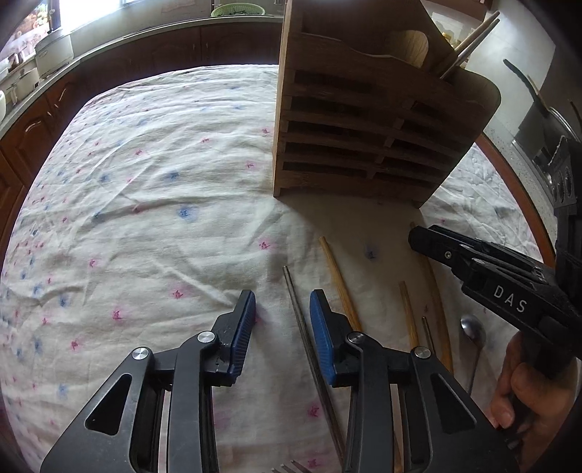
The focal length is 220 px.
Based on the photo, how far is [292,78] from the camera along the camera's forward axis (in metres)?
0.088

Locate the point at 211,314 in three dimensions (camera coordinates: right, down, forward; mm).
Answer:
(-38, 43, 118)

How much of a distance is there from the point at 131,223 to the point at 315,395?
166mm

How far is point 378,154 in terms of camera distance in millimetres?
130

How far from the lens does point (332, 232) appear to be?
153 mm

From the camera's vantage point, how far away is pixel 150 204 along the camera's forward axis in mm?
149

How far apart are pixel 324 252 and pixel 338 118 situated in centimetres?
8.4

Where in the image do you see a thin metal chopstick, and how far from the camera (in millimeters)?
[297, 309], 125 millimeters

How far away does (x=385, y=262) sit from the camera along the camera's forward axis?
14.6 cm

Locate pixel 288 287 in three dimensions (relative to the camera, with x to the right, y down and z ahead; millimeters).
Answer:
(5, 29, 131)

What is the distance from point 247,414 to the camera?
92mm

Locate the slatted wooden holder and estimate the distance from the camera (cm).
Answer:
(364, 138), 12.2 cm

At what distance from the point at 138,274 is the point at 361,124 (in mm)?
164

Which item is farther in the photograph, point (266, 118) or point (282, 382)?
point (266, 118)

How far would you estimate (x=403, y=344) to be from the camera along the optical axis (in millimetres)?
118

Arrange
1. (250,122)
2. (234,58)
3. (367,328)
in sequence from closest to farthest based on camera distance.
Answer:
(367,328)
(250,122)
(234,58)

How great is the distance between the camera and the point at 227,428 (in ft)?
0.283

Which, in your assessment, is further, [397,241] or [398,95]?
[397,241]

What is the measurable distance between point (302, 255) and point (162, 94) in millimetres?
303
